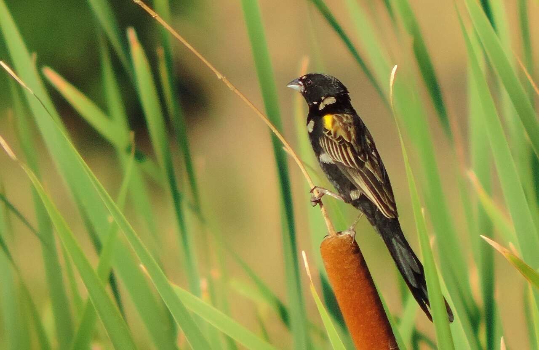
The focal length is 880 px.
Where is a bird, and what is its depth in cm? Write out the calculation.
Position in the image: (358, 172)
Endpoints: (306, 75), (431, 319)
Apparent span = sqrt((431 - 306)**2 + (319 - 75)**2) = 274 px
Actual span ~ 15.8 cm
Depth = focal length * actual span / apparent span = 880 * 15.8 / 274 = 50.7 cm
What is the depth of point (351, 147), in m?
0.515
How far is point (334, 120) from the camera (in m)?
0.534
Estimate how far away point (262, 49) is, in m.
0.422
